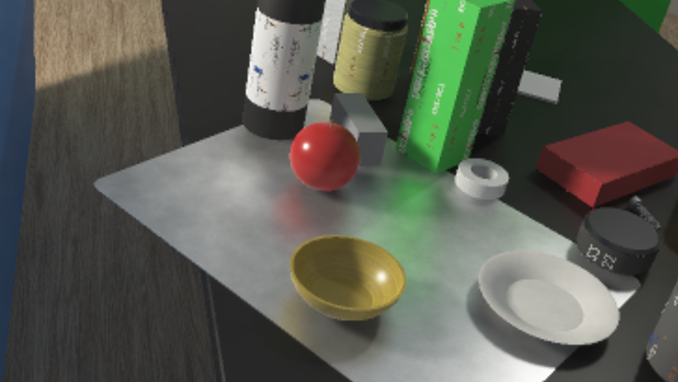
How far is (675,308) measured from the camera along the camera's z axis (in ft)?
2.659

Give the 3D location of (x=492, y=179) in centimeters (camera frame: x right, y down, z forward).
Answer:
(17.9, -1.4, 105.0)

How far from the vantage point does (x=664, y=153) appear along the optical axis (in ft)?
3.781

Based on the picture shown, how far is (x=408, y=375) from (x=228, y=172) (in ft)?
1.110

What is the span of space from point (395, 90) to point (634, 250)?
0.431 metres

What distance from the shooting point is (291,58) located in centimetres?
102.1

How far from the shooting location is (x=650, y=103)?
4.476ft

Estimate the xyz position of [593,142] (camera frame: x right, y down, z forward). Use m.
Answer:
(0.323, -0.062, 1.144)

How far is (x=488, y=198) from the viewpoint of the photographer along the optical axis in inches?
41.24

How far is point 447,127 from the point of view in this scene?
3.412 feet

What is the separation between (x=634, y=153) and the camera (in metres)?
1.138

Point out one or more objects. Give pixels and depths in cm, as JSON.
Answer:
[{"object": "tile", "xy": [539, 86], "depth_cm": 133.4}, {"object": "block", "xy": [362, 125], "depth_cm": 105.0}, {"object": "bottle", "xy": [287, 23], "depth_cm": 99.7}]

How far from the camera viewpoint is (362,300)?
850mm
